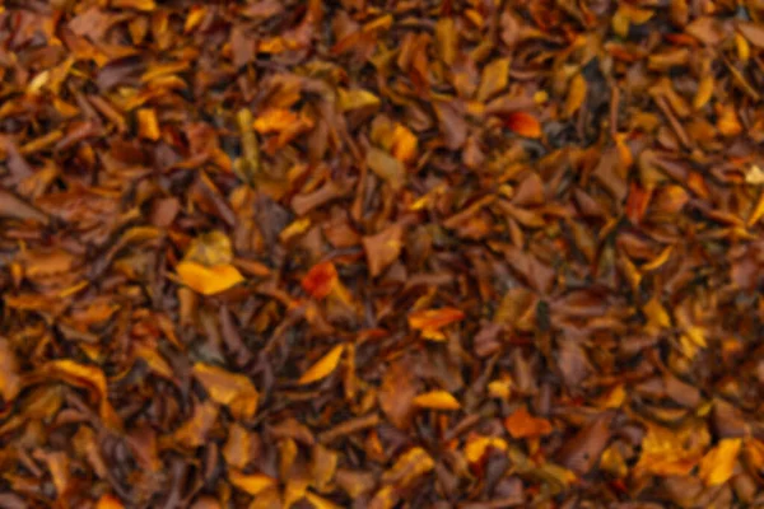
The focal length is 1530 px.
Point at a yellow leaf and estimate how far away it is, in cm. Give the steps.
Position in the image: (672, 449)
Edge pixels: (634, 467), (709, 437)
Span in the image = sqrt((709 - 634)^2 + (467 - 437)^2) = 81 px
Actual span ≈ 7.4 cm
Depth = focal length * actual span / span in the image = 1530 * 7.4 / 81 = 139.8 cm
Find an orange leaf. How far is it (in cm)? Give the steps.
Position in the image: (228, 388)
Edge pixels: (194, 365), (256, 409)
Span in the image = sqrt((256 - 194)^2 + (409 - 365)^2) = 76 px
Actual span ≈ 6.8 cm
Depth = focal length * actual span / span in the image = 1530 * 6.8 / 76 = 136.9 cm
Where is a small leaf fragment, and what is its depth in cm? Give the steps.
Position in the image: (209, 278)
Edge pixels: (178, 274), (243, 279)
Span in the image = sqrt((243 - 178)^2 + (279 - 274)^2) = 65 px
Actual span ≈ 5.9 cm
Depth = focal length * actual span / span in the image = 1530 * 5.9 / 65 = 138.9 cm
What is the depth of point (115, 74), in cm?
141.6
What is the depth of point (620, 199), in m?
1.415
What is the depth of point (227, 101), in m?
1.413
